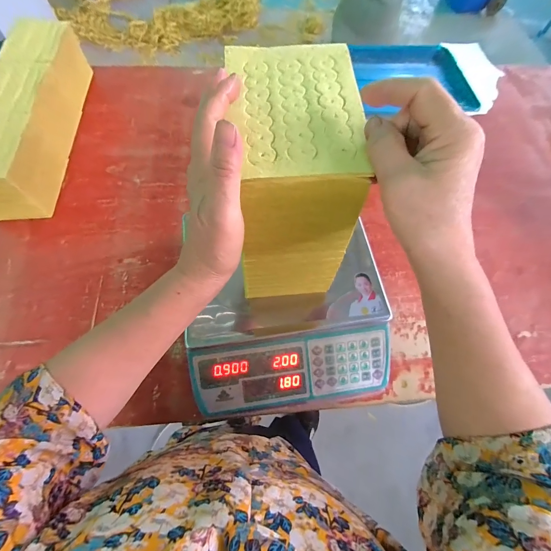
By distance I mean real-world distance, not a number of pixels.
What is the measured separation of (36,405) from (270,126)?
0.952ft

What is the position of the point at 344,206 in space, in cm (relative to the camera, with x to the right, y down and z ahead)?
(6.2, -6.3, 25.4)

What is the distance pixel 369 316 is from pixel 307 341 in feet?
0.322

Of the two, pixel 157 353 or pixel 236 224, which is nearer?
pixel 236 224

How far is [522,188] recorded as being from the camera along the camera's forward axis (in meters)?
0.642

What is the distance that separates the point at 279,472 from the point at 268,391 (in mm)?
139

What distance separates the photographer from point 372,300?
1.353 ft

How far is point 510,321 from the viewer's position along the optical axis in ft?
1.692

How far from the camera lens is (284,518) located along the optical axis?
8.28 inches

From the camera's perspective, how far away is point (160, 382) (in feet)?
1.466

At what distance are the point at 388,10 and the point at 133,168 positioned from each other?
2.055 m

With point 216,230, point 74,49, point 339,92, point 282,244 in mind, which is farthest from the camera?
point 74,49

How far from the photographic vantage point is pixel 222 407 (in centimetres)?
40.6

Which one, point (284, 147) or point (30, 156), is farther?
point (30, 156)

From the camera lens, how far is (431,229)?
0.615 ft

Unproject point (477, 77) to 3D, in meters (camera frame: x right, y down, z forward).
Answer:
(0.510, -0.500, 0.704)

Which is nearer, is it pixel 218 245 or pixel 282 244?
pixel 218 245

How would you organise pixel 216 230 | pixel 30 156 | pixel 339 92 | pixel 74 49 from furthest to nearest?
pixel 74 49, pixel 30 156, pixel 339 92, pixel 216 230

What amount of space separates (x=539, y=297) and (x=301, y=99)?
59.7 cm

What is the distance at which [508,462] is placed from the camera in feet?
0.725

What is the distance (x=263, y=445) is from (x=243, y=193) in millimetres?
299

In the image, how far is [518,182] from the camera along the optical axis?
652 mm

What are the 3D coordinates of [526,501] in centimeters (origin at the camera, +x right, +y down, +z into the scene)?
(18.9, 17.0, 21.0)
